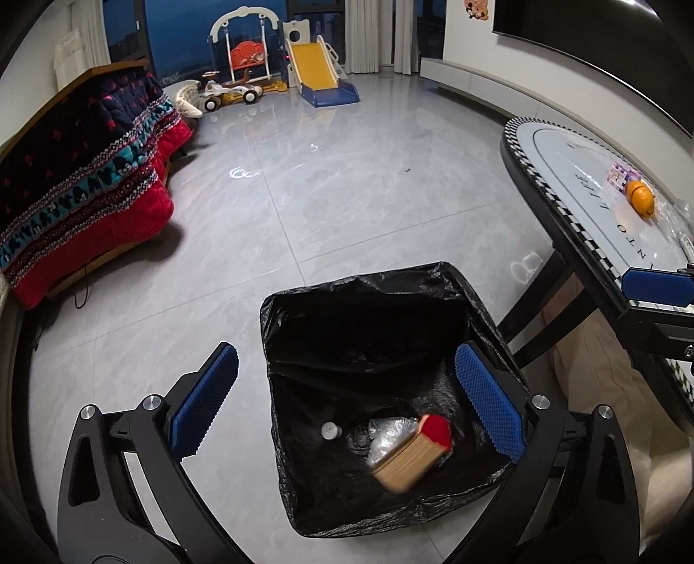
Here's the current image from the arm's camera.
Identify the one closer to the camera: the surface at (291,122) or the surface at (497,444). Reply in plain English.
I'd say the surface at (497,444).
Compute the depth of the surface at (172,313) in camera coordinates. [millimeters] Roughly is fine. Reply in plain English.
Roughly 615 mm from the viewpoint.
Which one is deeper in the image, the surface at (347,328) or the surface at (297,66)? Reply in plain English.
That's the surface at (297,66).
